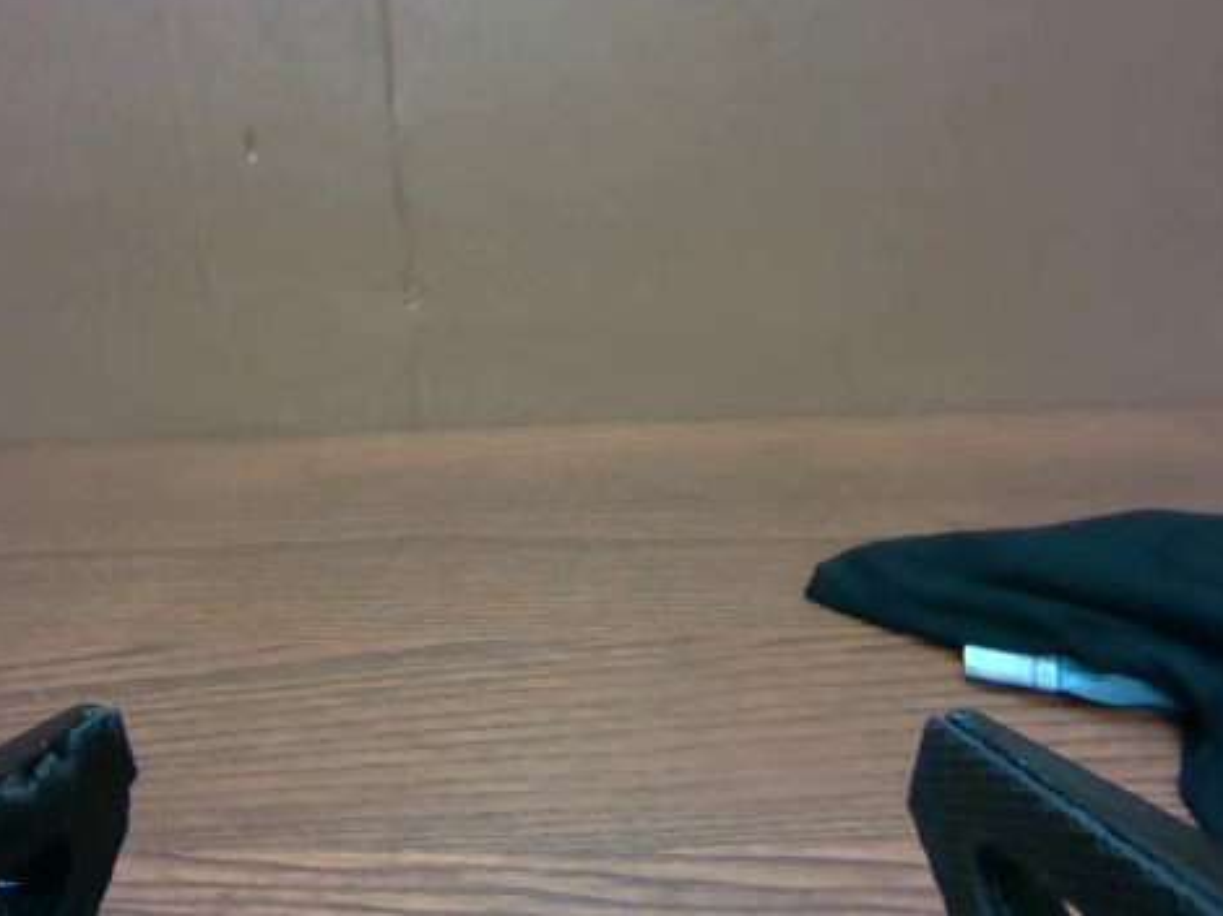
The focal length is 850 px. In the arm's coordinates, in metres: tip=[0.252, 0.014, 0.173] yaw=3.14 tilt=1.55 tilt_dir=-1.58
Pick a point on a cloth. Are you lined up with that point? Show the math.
Cloth: pixel (1190, 602)
Going straight down, the gripper lands: below the picture
Offset right in the picture ~ 0.264 m
Offset up in the picture ~ 0.208 m
Picture right, in the arm's axes = (cos(yaw), sin(yaw)) = (cos(3.14), sin(3.14)) = (-1.000, 0.002)
Picture up, in the arm's axes = (-sin(yaw), cos(yaw)) = (-0.002, -1.000)
Move = offset right * picture right + offset up * picture up = 0.264 * (-1.000, 0.002) + 0.208 * (-0.002, -1.000) = (-0.264, -0.207) m
Target = tip + move = (0.252, 0.014) + (-0.264, -0.207) = (-0.012, -0.193) m
Length of the move = sqrt((-0.264)**2 + (-0.207)**2) = 0.335 m
Lined up (within 0.02 m)? 0.335 >= 0.02, so no
